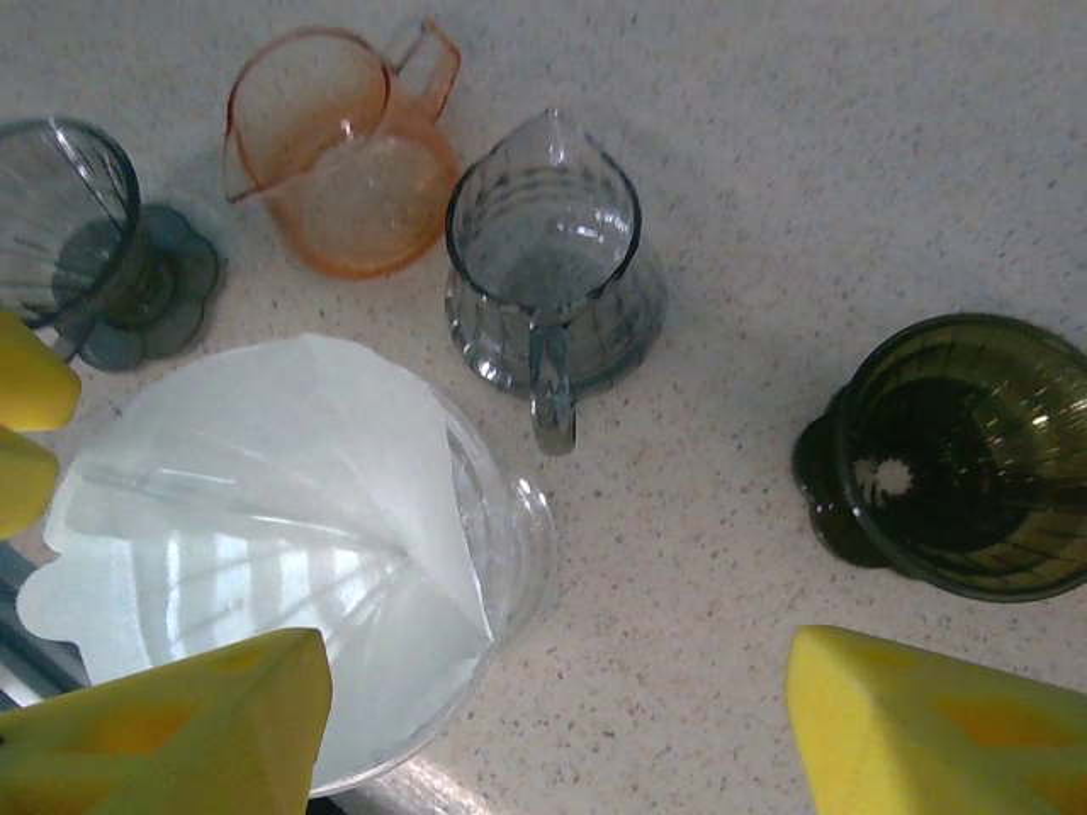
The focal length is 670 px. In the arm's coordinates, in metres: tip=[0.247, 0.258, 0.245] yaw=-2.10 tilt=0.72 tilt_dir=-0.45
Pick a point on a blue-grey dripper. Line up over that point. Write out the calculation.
Blue-grey dripper: at (77, 221)
Spot straight below the gripper: (588, 611)
Gap right in the image ≈ -0.261 m
Gap up in the image ≈ 0.195 m
Image right, in the arm's axes = (cos(yaw), sin(yaw)) = (cos(-2.10), sin(-2.10)) = (-0.505, -0.863)
Image up, in the arm's axes = (-sin(yaw), cos(yaw)) = (0.863, -0.505)
Move = gap right × image right + gap up × image up = -0.261 × (-0.505, -0.863) + 0.195 × (0.863, -0.505) = (0.300, 0.127) m
Goal = tip + move = (0.247, 0.258) + (0.300, 0.127) = (0.547, 0.385) m
Distance to move = √(0.300² + 0.127²) = 0.326 m
Already lined up (within 0.02 m)? 0.326 ≥ 0.02, so no
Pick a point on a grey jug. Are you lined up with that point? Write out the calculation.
Grey jug: at (544, 279)
Spot straight below the gripper: (588, 611)
Gap right in the image ≈ -0.021 m
Gap up in the image ≈ 0.170 m
Image right, in the arm's axes = (cos(yaw), sin(yaw)) = (cos(-2.10), sin(-2.10)) = (-0.505, -0.863)
Image up, in the arm's axes = (-sin(yaw), cos(yaw)) = (0.863, -0.505)
Move = gap right × image right + gap up × image up = -0.021 × (-0.505, -0.863) + 0.170 × (0.863, -0.505) = (0.157, -0.068) m
Goal = tip + move = (0.247, 0.258) + (0.157, -0.068) = (0.404, 0.190) m
Distance to move = √(0.157² + (-0.068)²) = 0.171 m
Lined up (within 0.02 m)? 0.171 ≥ 0.02, so no
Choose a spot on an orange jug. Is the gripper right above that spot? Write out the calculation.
Orange jug: at (350, 162)
Spot straight below the gripper: (588, 611)
Gap right in the image ≈ -0.130 m
Gap up in the image ≈ 0.247 m
Image right, in the arm's axes = (cos(yaw), sin(yaw)) = (cos(-2.10), sin(-2.10)) = (-0.505, -0.863)
Image up, in the arm's axes = (-sin(yaw), cos(yaw)) = (0.863, -0.505)
Move = gap right × image right + gap up × image up = -0.130 × (-0.505, -0.863) + 0.247 × (0.863, -0.505) = (0.279, -0.013) m
Goal = tip + move = (0.247, 0.258) + (0.279, -0.013) = (0.526, 0.245) m
Distance to move = √(0.279² + (-0.013)²) = 0.279 m
Lined up (within 0.02 m)? 0.279 ≥ 0.02, so no
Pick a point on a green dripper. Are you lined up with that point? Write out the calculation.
Green dripper: at (970, 450)
Spot straight below the gripper: (588, 611)
Gap right in the image ≈ 0.169 m
Gap up in the image ≈ 0.068 m
Image right, in the arm's axes = (cos(yaw), sin(yaw)) = (cos(-2.10), sin(-2.10)) = (-0.505, -0.863)
Image up, in the arm's axes = (-sin(yaw), cos(yaw)) = (0.863, -0.505)
Move = gap right × image right + gap up × image up = 0.169 × (-0.505, -0.863) + 0.068 × (0.863, -0.505) = (-0.027, -0.180) m
Goal = tip + move = (0.247, 0.258) + (-0.027, -0.180) = (0.220, 0.078) m
Distance to move = √((-0.027)² + (-0.180)²) = 0.182 m
Lined up (within 0.02 m)? 0.182 ≥ 0.02, so no
